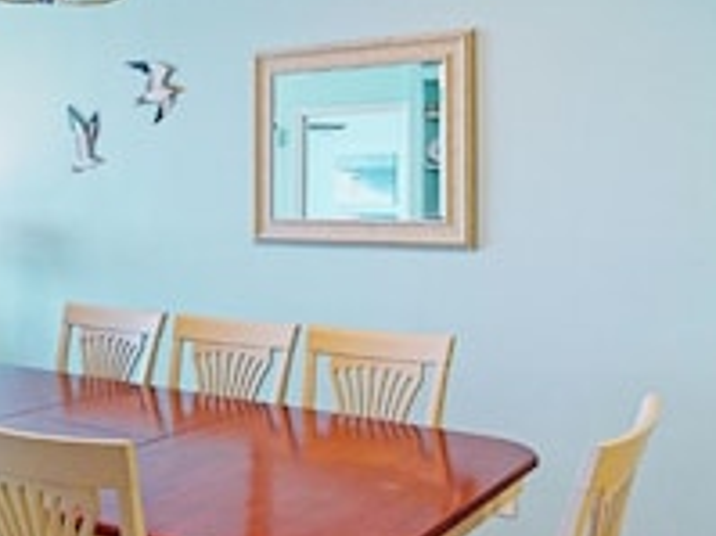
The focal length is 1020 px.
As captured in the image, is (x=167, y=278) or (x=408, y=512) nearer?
(x=408, y=512)

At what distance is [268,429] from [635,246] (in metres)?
1.36

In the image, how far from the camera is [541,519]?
3.43m

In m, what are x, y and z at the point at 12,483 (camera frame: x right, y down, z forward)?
(-0.56, 0.35, 1.59)

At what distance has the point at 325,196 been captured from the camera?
3685 millimetres

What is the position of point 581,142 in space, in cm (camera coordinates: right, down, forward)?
(67, -40, 326)

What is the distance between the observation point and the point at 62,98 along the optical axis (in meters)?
4.30

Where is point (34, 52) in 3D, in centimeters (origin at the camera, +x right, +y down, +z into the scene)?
(-146, -97, 437)

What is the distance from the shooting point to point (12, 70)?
445 cm

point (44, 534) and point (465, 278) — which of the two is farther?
point (465, 278)

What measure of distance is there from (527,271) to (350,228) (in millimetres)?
637

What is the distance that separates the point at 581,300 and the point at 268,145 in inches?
49.8

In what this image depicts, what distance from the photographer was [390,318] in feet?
11.8

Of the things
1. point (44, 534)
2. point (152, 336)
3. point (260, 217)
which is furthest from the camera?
point (260, 217)

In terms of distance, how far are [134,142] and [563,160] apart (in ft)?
5.82

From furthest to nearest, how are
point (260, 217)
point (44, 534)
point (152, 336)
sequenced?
point (260, 217) > point (152, 336) > point (44, 534)

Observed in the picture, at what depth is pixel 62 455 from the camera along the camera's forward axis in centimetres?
151

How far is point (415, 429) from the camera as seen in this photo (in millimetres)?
2479

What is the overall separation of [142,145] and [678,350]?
218 cm

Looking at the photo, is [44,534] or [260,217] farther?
[260,217]

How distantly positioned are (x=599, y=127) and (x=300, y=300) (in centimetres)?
122

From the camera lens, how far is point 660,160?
315 cm

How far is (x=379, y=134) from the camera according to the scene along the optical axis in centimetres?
357
